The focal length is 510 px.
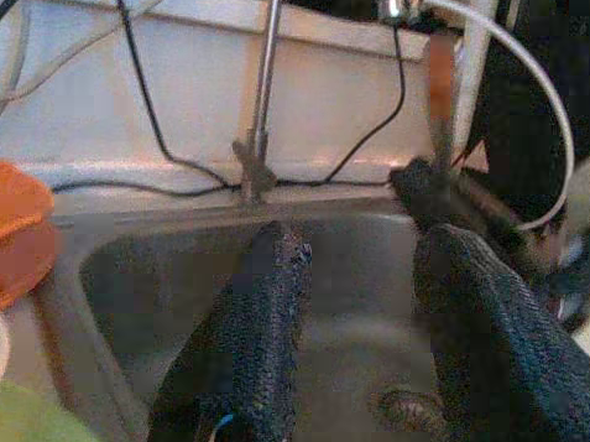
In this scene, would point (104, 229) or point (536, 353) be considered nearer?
point (536, 353)

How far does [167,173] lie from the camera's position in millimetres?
590

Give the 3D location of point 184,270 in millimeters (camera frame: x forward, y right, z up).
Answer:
(545, -118, -54)

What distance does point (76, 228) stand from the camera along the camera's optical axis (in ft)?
1.568

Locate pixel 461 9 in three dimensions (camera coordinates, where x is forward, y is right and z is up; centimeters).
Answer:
(47.4, 16.2, 20.5)

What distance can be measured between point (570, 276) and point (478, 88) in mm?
586

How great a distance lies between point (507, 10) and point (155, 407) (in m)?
0.712

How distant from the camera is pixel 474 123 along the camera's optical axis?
2.276 ft

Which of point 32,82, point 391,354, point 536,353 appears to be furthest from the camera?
point 391,354

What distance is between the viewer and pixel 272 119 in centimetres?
66.3

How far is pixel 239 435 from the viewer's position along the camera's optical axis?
0.059 m

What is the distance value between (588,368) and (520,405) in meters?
0.011

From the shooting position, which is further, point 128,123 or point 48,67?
point 128,123

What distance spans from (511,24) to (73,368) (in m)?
0.628

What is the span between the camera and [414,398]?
60.9cm

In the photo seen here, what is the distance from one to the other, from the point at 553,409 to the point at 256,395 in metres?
0.035

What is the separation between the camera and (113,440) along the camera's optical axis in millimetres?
240

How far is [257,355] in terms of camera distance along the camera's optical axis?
6.6 centimetres

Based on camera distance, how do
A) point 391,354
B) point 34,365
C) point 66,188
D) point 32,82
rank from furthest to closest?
point 391,354 → point 66,188 → point 32,82 → point 34,365

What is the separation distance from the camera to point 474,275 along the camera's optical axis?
0.078 m

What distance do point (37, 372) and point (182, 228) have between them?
25.8 cm

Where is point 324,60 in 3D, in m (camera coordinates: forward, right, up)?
(0.669, 0.040, 0.216)

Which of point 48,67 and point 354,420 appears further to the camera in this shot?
point 354,420
